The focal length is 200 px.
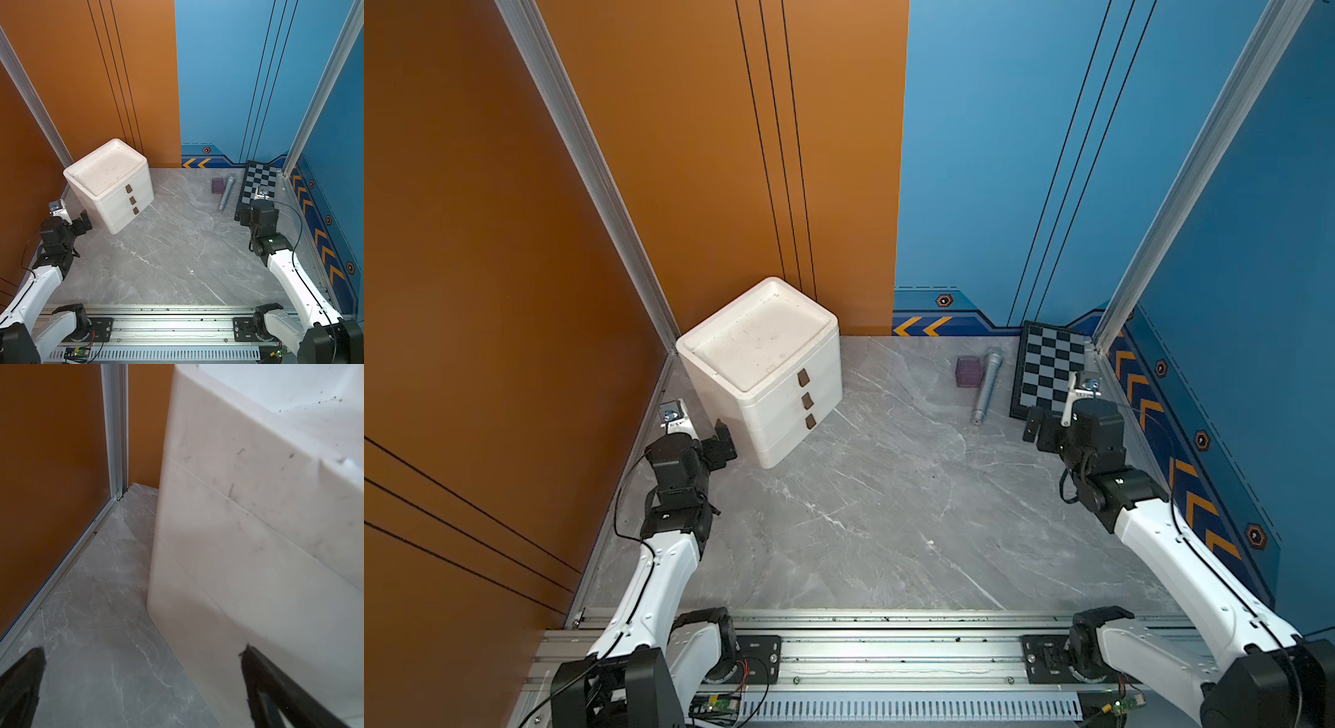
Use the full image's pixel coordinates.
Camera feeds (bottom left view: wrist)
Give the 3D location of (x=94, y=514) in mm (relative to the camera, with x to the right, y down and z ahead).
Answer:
(-211, -71, 460)

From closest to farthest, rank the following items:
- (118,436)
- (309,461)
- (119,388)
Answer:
(309,461) < (119,388) < (118,436)

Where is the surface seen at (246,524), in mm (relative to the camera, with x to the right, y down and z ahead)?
(35, -11, 122)

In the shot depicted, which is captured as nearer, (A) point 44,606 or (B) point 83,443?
(A) point 44,606

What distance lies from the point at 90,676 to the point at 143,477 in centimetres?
44.4

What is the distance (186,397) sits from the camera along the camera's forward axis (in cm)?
12.1

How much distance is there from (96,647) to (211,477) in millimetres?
257

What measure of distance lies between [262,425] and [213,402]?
30mm

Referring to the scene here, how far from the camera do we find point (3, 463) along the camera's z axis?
0.677 ft

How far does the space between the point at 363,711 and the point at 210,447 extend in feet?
0.466

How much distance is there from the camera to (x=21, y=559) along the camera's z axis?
273 millimetres

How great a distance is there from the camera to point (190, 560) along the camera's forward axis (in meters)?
0.176

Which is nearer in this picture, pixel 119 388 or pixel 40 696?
pixel 40 696

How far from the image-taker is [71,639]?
264 mm

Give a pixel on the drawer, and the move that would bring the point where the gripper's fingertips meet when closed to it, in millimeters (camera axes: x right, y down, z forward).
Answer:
[269,553], offset (62, -45, 24)

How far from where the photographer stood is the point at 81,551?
36.7 cm

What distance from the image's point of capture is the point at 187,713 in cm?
24.5

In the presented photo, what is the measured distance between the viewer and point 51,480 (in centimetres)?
29.9
